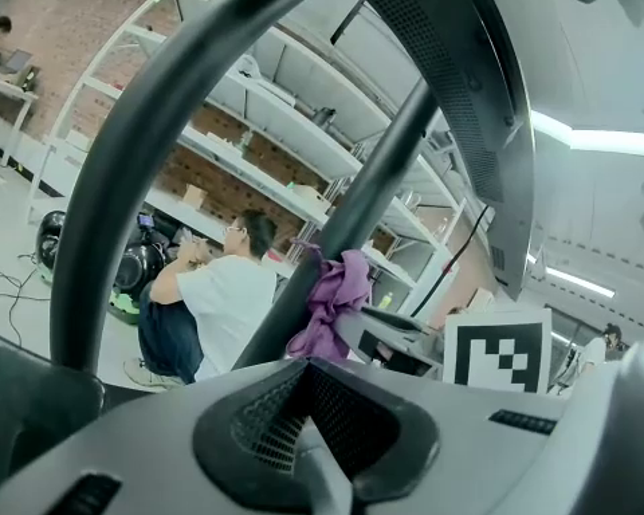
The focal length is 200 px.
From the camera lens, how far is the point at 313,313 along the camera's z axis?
0.686 ft

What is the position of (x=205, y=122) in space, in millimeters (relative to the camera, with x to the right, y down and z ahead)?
(-926, -1117, 1329)

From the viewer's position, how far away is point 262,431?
0.209ft

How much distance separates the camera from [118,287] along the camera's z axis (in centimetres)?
66.8

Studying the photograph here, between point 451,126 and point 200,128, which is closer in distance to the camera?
point 451,126

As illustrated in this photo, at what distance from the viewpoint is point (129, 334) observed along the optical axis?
2.236 ft

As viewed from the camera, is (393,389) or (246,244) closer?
(393,389)

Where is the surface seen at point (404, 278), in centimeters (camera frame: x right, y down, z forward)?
(69.4, 17.3, 165.3)

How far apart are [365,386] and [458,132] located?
237 mm

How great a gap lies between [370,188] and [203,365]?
740 mm

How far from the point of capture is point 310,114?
5.137 ft

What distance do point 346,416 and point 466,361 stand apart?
8.0cm

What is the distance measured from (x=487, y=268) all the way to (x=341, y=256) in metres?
4.656

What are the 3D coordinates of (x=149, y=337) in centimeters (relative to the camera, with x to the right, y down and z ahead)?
(-55.9, 26.3, 50.4)

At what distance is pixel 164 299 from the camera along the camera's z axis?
0.487 m

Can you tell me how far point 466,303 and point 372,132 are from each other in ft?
11.953

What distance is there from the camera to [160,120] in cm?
8.8

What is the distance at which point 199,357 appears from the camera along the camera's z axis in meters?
0.566

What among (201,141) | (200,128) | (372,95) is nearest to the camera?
(201,141)

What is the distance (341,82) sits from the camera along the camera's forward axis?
3.540ft

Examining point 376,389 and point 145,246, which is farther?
point 145,246

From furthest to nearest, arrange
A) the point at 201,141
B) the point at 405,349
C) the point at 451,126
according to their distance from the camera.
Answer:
1. the point at 201,141
2. the point at 451,126
3. the point at 405,349

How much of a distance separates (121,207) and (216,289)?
1.761 ft
